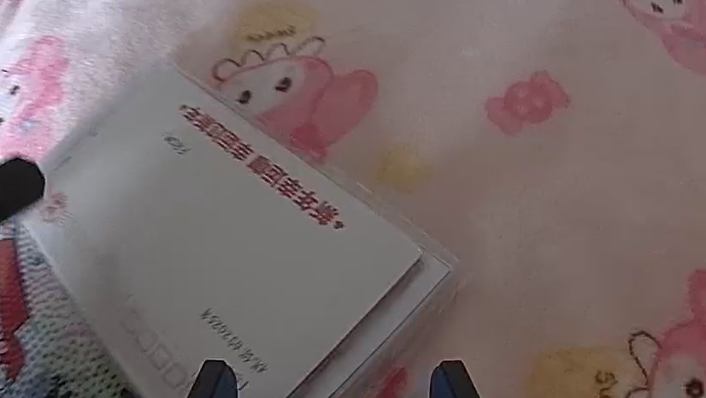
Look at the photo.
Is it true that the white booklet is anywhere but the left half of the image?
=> no
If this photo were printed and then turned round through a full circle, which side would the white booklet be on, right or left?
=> left
